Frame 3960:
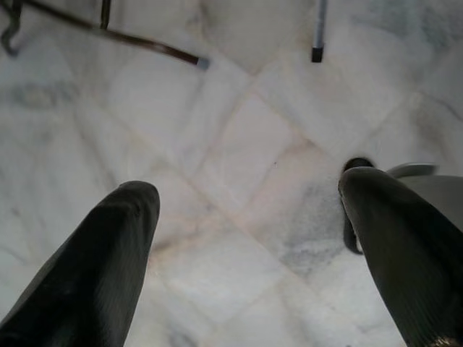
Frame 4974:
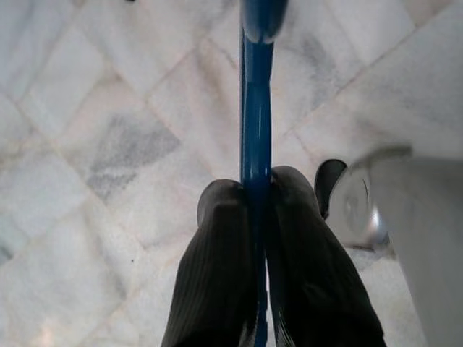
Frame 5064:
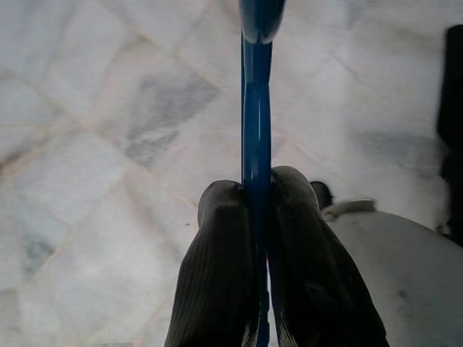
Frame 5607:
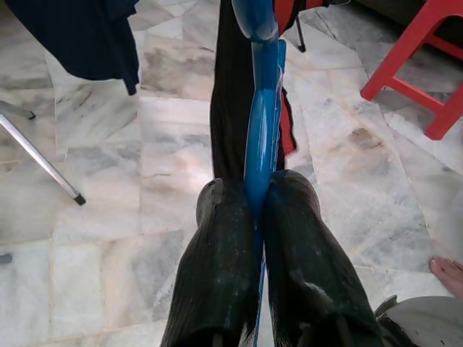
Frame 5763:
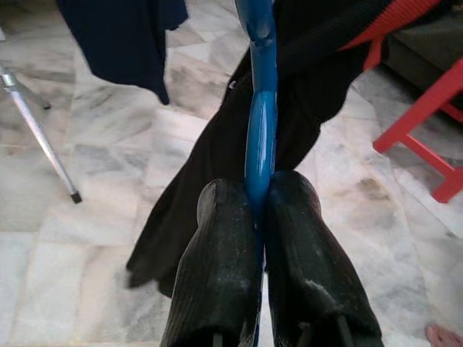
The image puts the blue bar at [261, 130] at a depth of 9.4 cm.
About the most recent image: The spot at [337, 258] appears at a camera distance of 6.2 cm.
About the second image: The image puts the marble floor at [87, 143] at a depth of 71.6 cm.
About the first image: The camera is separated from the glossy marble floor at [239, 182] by 68.0 cm.
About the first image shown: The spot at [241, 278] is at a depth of 69.1 cm.
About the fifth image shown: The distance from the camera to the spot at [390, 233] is 103.0 cm.
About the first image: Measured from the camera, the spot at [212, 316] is 71.0 cm away.
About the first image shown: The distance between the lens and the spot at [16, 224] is 89.3 cm.
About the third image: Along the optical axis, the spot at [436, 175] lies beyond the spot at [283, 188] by 52.0 cm.
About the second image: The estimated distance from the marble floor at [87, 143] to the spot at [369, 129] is 64.5 cm.
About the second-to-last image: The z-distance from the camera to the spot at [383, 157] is 109.3 cm.
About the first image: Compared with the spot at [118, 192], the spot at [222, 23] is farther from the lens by 59.0 cm.
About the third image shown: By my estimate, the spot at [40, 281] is 72.7 cm from the camera.
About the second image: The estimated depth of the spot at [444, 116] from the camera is 56.9 cm.
